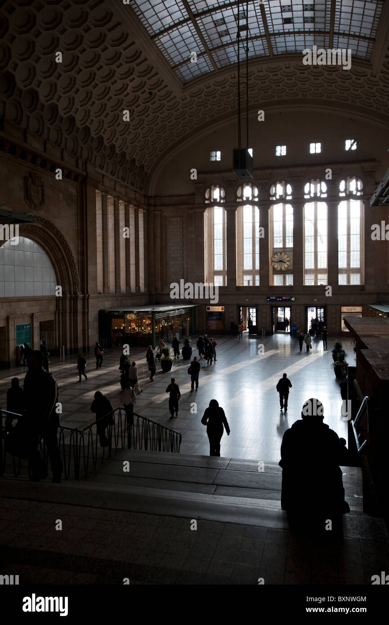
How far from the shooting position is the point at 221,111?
33406mm

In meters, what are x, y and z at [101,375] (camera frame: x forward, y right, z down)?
(17.91, -3.86, 2.63)

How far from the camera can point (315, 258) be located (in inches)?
1321

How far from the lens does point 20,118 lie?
19.8 m

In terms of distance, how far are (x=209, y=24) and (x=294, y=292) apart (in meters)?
18.6

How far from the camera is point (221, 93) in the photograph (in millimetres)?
31094

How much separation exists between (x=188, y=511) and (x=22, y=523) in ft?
4.91

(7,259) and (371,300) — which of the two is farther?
(371,300)

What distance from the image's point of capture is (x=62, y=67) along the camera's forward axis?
20594mm

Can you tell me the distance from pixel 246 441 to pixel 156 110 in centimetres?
2601

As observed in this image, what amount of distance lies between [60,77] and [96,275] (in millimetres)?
10627

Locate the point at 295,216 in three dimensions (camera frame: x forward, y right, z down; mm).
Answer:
(33188, 7785, -7455)

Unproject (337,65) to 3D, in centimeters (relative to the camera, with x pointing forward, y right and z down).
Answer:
(2745, 917, -1577)

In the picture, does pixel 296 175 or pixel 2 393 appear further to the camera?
pixel 296 175

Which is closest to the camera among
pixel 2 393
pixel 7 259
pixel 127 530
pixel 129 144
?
pixel 127 530

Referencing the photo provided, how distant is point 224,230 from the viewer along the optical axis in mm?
35188

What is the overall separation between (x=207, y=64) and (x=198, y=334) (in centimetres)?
1914

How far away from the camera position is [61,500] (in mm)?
4289

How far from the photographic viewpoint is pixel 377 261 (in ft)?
104

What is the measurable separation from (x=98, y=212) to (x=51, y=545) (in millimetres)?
26451

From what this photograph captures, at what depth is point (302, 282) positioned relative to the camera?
1310 inches

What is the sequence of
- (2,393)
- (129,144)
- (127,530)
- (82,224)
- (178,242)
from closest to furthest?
1. (127,530)
2. (2,393)
3. (82,224)
4. (129,144)
5. (178,242)
